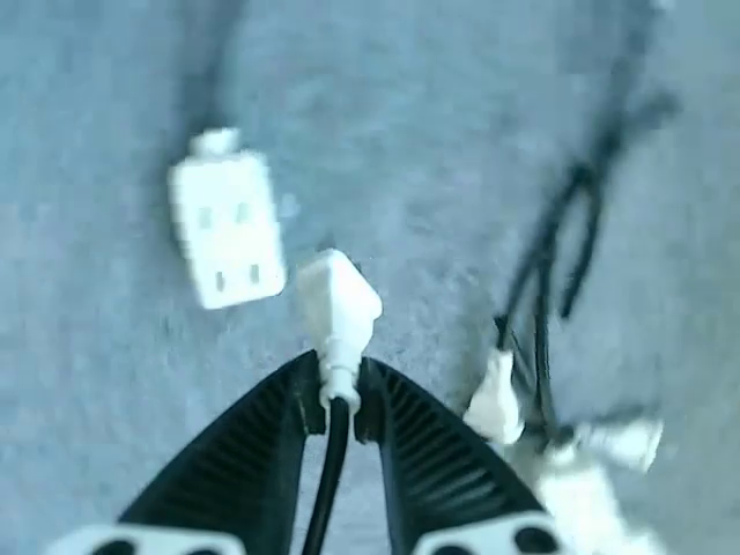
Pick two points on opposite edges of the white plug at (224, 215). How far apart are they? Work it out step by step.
Real size: about 5.9 cm
Endpoints: (208, 130), (241, 302)
Size in pixels = sqrt((241 - 208)^2 + (302 - 130)^2) = 175 px
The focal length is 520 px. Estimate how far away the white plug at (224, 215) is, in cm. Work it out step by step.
Depth = focal length * real size / size in pixels = 520 * 5.9 / 175 = 17.5 cm
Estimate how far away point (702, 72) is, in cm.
20.4
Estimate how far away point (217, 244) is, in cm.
17.7
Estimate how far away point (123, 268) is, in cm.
19.1
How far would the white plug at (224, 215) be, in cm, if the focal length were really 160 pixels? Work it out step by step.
Depth = focal length * real size / size in pixels = 160 * 5.9 / 175 = 5.4 cm
